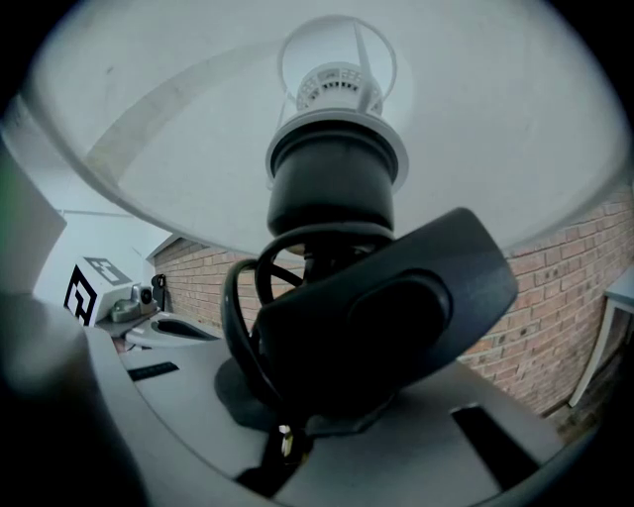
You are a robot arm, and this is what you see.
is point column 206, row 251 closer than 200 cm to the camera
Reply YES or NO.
YES
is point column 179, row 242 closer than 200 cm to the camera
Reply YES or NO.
YES
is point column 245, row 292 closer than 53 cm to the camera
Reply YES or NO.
NO
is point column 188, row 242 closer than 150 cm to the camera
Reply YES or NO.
YES
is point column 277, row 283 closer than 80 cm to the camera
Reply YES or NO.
YES
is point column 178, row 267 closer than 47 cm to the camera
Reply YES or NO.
NO
